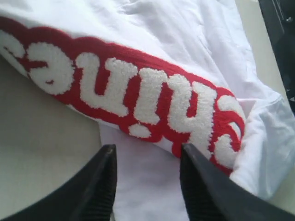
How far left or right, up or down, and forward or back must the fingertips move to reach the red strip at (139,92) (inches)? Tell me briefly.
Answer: Roughly 0.3 in left, 0.5 in up and 2.9 in forward.
